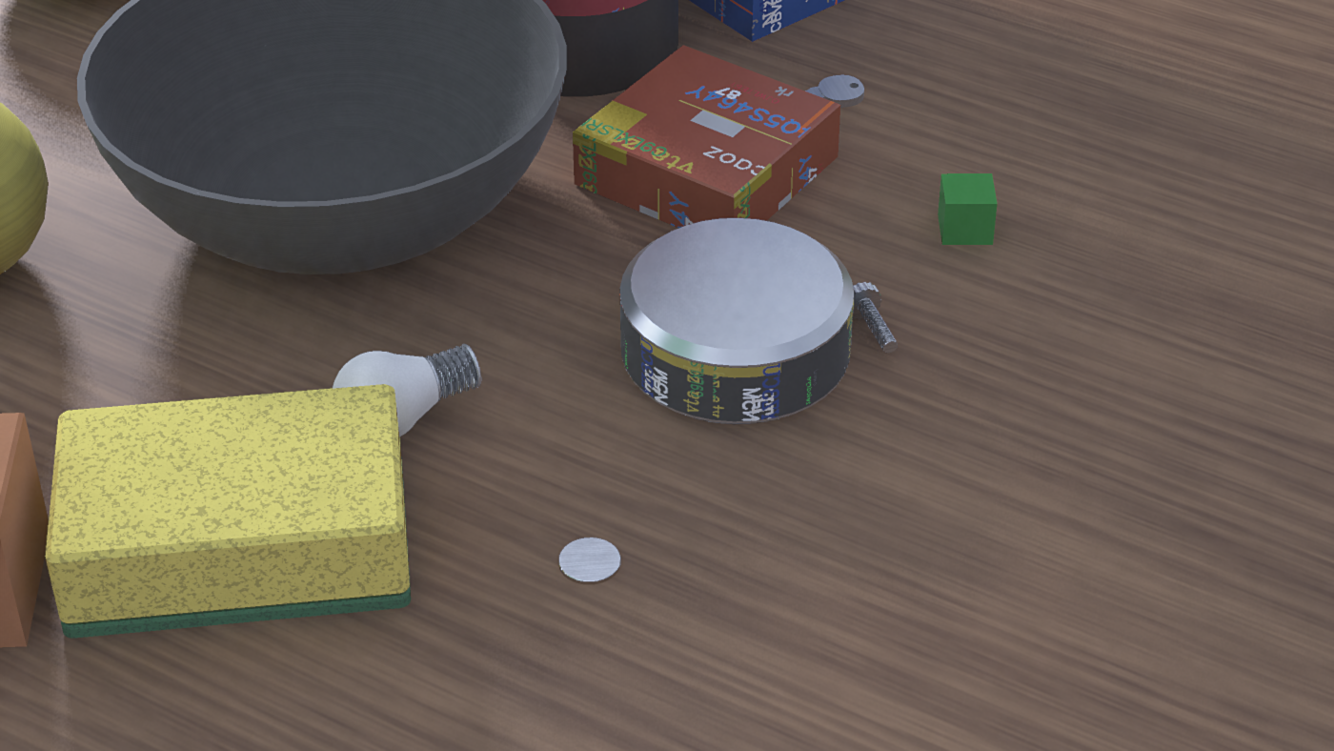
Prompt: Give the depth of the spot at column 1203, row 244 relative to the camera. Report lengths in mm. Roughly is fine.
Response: The camera is 963 mm from the spot at column 1203, row 244.

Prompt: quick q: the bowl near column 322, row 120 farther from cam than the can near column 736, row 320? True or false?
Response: true

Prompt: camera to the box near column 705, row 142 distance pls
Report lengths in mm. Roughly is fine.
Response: Depth: 970 mm.

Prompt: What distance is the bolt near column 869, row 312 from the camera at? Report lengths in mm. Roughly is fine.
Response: 916 mm or so.

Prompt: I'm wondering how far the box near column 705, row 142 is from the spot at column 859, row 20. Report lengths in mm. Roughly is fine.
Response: Approximately 153 mm.

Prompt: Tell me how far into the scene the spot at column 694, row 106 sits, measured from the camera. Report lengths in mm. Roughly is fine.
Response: It's 989 mm away.

